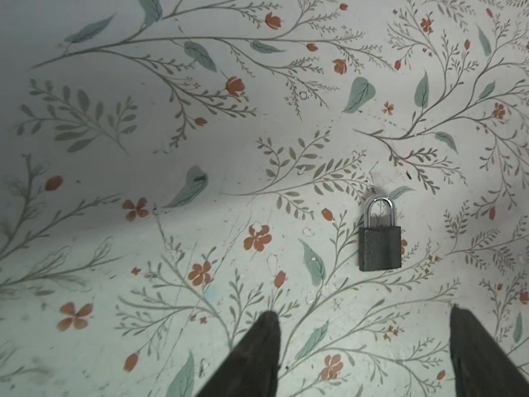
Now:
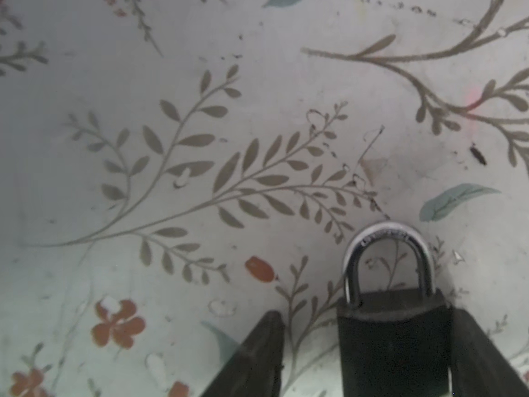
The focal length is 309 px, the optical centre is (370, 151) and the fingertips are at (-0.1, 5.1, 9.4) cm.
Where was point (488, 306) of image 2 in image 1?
[412, 237]
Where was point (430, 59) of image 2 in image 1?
[393, 139]
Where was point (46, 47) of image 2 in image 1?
[256, 110]
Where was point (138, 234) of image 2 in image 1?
[277, 193]
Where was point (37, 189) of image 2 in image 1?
[235, 168]
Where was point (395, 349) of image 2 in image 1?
[384, 243]
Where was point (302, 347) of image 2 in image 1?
[340, 254]
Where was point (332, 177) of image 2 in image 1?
[359, 177]
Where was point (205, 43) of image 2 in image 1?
[319, 120]
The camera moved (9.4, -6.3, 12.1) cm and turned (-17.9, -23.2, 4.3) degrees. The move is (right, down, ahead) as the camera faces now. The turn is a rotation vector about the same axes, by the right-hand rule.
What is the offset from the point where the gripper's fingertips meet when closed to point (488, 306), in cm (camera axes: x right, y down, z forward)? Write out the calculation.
Same point in image 1: (412, 237)
Lens distortion: small
With the camera's turn undone = (412, 237) rotated by (17.9, 23.2, -4.3) degrees = (555, 134)
Shift in y = 134 − 306 = -172 px
Pixels from centre = 134 − 151 = -17 px
Depth = (focal length × move down − pixels from centre × move ahead) ÷ shift = (309 × (-6.3) − (-17) × 12.1) ÷ (-172) = (-1946.7 − (-205.7)) ÷ (-172) = -1741 ÷ (-172) = 10.1 cm
Right of the camera ≈ 3.9 cm
Down from the camera ≈ 4.8 cm
From the fingertips = (right, down, depth) − fingertips = (3.9, 4.8, 10.1) − (-0.1, 5.1, 9.4) = (4.0, -0.3, 0.7) cm
Between the fingers? maybe
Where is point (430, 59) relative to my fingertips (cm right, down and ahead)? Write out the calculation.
Same point in image 1: (393, 139)
Lens distortion: small
With the camera's turn undone = (393, 139) rotated by (17.9, 23.2, -4.3) degrees = (533, 20)
Shift in x = 533 − 430 = 103 px
Pixels from centre = 533 − 370 = 163 px
Depth = (focal length × move right − pixels from centre × move ahead) ÷ shift = (309 × 9.4 − 163 × 12.1) ÷ 103 = (2904.6 − 1972.3) ÷ 103 = 932.3 ÷ 103 = 9.1 cm
Right of the camera ≈ 1.8 cm
Down from the camera ≈ -2.5 cm
From the fingertips = (right, down, depth) − fingertips = (1.8, -2.5, 9.1) − (-0.1, 5.1, 9.4) = (1.9, -7.6, -0.3) cm
Between the fingers? no
